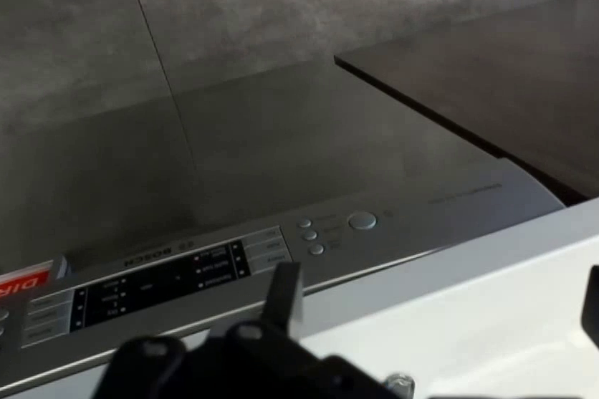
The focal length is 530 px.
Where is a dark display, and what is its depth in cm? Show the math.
Location: (130, 292)
Edge pixels: (71, 311), (245, 256)
Size in the image = √((245 - 71)² + (311 - 256)²) = 182 px
True size ≈ 12.1 cm
Depth = focal length · true size / size in the image = 530 · 12.1 / 182 = 35.2 cm
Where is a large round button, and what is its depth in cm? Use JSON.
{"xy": [362, 220], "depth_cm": 39.3}
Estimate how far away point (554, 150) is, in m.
0.466
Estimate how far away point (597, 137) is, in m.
0.475
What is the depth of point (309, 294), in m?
0.342
